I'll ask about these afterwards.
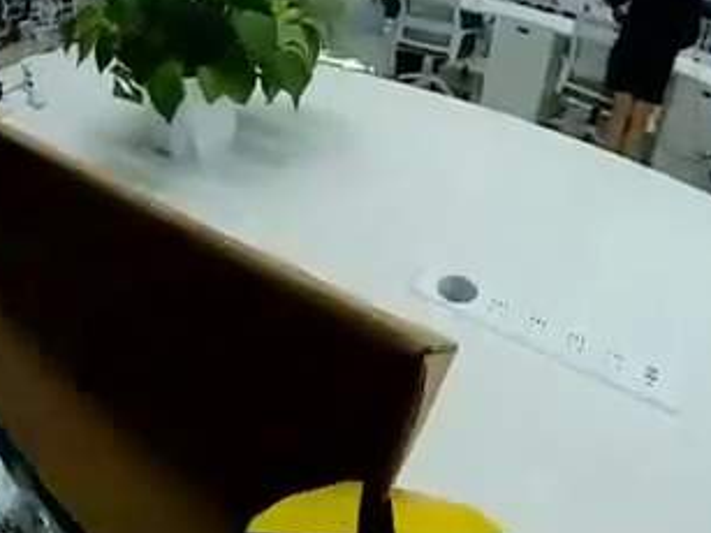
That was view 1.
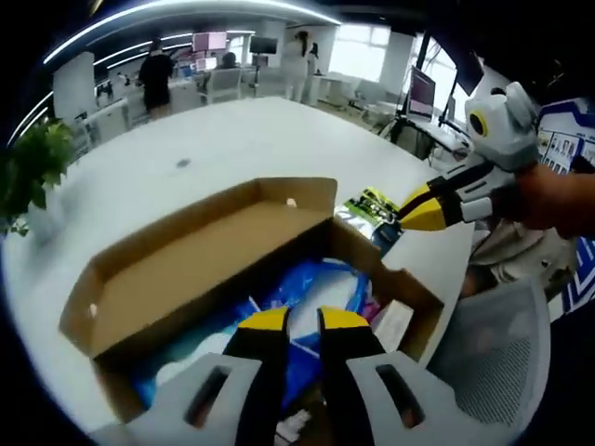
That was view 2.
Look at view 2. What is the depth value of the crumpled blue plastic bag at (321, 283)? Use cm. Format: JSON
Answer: {"estimate_cm": 19.4}
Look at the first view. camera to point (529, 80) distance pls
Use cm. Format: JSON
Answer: {"estimate_cm": 274.6}
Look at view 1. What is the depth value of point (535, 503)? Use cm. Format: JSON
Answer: {"estimate_cm": 29.6}
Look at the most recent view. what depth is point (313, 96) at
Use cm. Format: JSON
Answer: {"estimate_cm": 348.0}
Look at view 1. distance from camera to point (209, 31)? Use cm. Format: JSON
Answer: {"estimate_cm": 54.5}
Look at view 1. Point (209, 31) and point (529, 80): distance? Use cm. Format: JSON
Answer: {"estimate_cm": 267.8}
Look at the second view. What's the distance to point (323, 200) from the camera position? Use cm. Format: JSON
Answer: {"estimate_cm": 22.7}
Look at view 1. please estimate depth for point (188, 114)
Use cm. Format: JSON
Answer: {"estimate_cm": 63.7}
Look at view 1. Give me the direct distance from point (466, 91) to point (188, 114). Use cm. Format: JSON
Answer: {"estimate_cm": 295.0}
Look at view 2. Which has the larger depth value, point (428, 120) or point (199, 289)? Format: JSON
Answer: {"estimate": "point (428, 120)"}
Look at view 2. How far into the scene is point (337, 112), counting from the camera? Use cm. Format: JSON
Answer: {"estimate_cm": 369.8}
